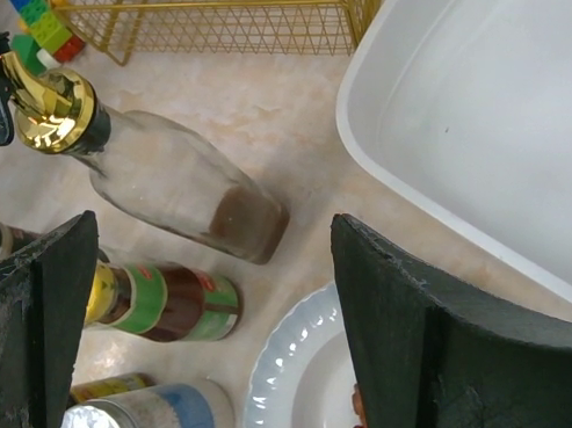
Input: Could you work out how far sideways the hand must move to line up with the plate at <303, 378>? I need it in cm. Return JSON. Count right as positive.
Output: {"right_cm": 5.8}
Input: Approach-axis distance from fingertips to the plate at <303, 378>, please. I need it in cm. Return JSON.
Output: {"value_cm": 2.6}
